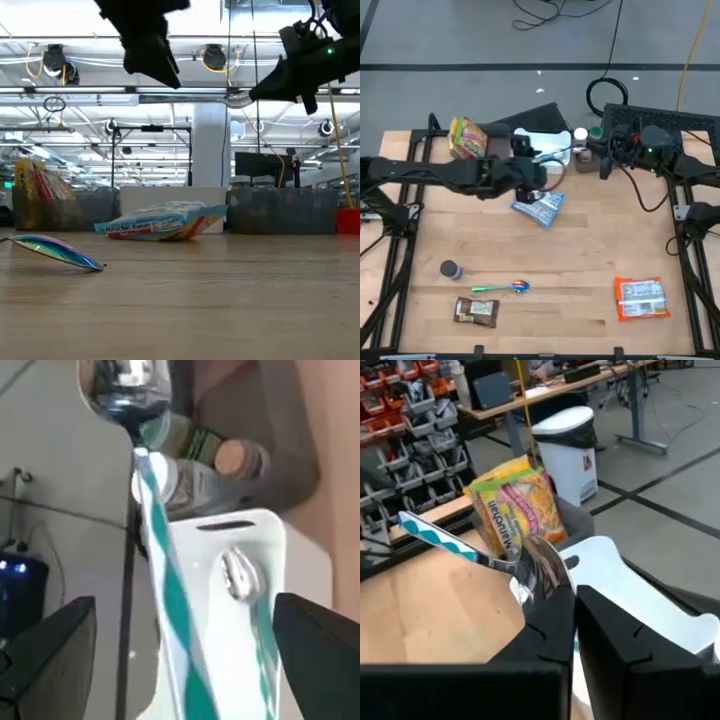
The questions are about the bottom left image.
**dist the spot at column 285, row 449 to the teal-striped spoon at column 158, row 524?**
That's roughly 0.20 m.

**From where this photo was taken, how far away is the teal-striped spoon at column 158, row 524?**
That's 0.14 m.

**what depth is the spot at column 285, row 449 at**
The spot at column 285, row 449 sits about 0.32 m away.

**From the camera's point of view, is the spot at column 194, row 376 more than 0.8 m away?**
No.

